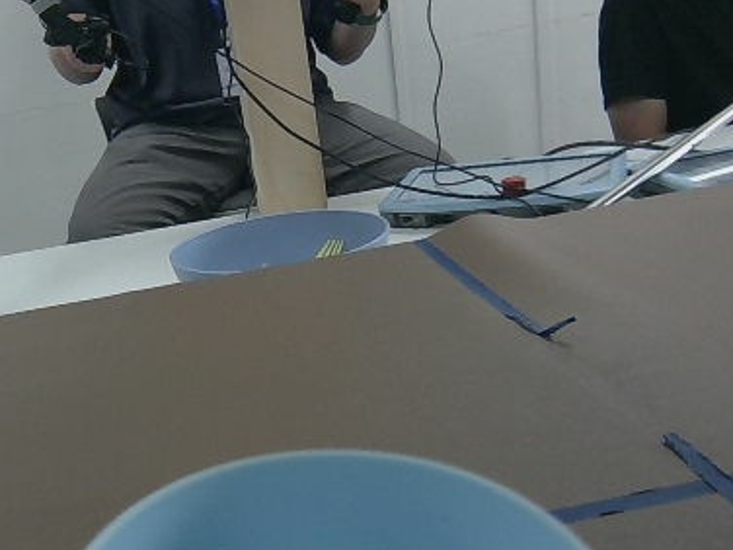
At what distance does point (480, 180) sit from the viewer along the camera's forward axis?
1.248 meters

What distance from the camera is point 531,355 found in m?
0.489

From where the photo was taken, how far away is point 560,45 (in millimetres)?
2721

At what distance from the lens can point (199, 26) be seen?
5.315ft

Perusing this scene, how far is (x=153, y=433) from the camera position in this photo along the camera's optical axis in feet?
1.457

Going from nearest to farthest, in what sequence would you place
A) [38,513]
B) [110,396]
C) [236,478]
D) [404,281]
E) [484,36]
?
[236,478] < [38,513] < [110,396] < [404,281] < [484,36]

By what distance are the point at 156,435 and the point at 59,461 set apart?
4.9 cm

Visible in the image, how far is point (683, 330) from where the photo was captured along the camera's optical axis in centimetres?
50.3

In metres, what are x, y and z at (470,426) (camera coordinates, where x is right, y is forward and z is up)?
(0.048, 0.420, -0.070)

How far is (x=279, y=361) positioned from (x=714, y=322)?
236mm

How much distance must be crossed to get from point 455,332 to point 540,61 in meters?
2.318

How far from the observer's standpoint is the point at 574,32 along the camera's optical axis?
107.12 inches

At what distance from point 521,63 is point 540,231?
6.883ft

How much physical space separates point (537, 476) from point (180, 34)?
1.403m

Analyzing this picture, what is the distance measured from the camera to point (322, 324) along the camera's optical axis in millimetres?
570

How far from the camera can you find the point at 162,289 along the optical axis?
0.684 m

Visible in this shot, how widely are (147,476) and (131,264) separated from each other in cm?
80.7

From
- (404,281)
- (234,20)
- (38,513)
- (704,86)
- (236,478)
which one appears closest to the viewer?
(236,478)

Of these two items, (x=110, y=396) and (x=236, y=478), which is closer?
(x=236, y=478)

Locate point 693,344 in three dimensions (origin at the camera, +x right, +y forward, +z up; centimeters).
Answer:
(16.6, 48.5, -3.6)

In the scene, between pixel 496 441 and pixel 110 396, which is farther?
pixel 110 396

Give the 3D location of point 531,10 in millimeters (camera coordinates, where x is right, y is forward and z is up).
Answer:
(455, 2678, 737)

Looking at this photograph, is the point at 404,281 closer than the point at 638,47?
Yes
